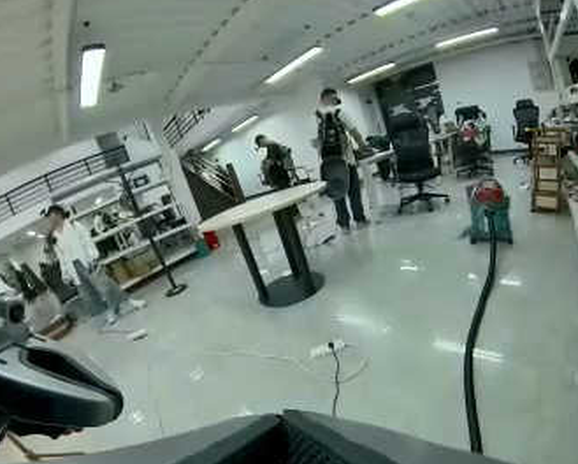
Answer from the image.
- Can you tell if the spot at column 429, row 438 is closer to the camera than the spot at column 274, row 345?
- yes
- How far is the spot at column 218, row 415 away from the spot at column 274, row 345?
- In the real scene, the spot at column 218, row 415 and the spot at column 274, row 345 are separated by 0.55 m, point to point.
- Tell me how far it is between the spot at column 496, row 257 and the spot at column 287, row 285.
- The spot at column 496, row 257 and the spot at column 287, row 285 sit about 1.67 m from each other.
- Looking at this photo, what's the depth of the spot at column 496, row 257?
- The estimated depth of the spot at column 496, row 257 from the camera is 1.66 m.
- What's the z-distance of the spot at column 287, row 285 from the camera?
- The distance from the camera to the spot at column 287, row 285 is 2.27 m.
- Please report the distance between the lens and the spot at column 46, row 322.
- In this image, the depth of the spot at column 46, row 322 is roughly 3.17 m.
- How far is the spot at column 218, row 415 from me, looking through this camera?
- The camera sees the spot at column 218, row 415 at a depth of 1.07 m.
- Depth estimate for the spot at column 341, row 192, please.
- The scene depth at the spot at column 341, row 192 is 2.94 m.
